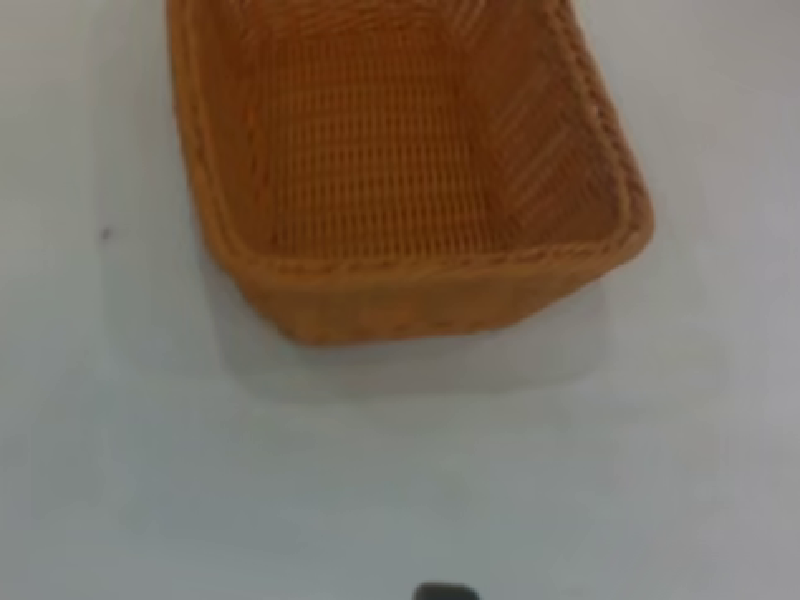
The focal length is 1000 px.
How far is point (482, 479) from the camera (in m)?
0.476
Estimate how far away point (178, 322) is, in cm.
52.3
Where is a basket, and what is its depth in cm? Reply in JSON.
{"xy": [413, 166], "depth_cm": 56.9}
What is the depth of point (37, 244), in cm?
54.8
